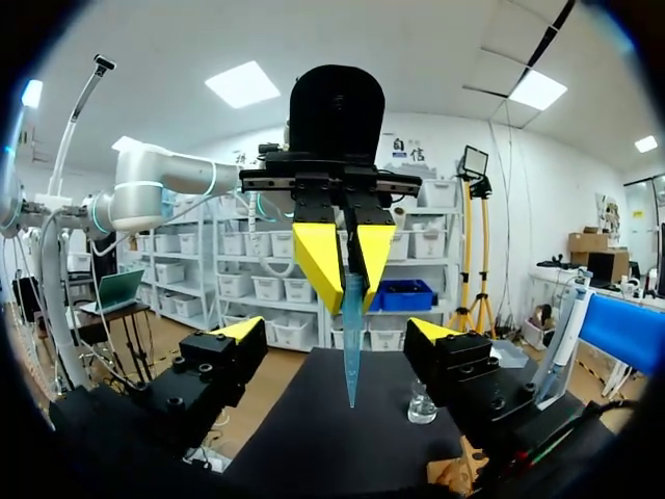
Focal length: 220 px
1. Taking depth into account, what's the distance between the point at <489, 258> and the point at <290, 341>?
Roughly 2.26 m.
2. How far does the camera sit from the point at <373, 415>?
Looks like 0.34 m.
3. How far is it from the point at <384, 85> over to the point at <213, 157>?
It comes to 2.51 m.
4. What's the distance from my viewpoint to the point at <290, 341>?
1.88 m, roughly.
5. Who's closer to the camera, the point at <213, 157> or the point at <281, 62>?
The point at <281, 62> is nearer.
